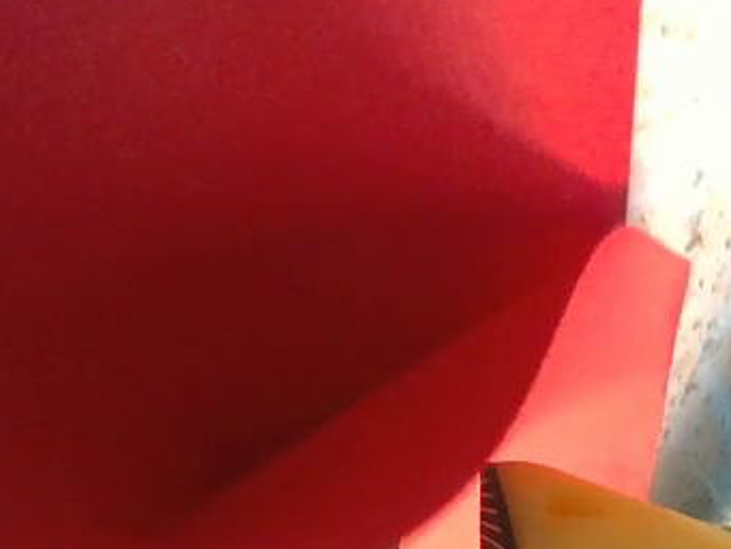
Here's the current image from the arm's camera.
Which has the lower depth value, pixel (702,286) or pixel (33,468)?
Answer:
pixel (33,468)
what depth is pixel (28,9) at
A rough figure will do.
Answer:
2 inches
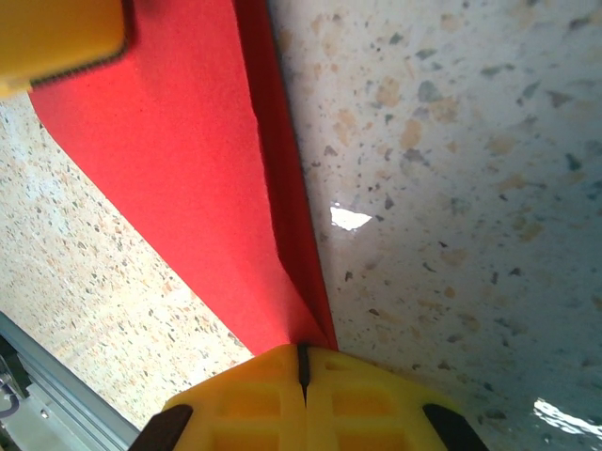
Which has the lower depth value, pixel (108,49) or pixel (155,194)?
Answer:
pixel (108,49)
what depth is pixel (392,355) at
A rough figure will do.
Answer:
3 inches
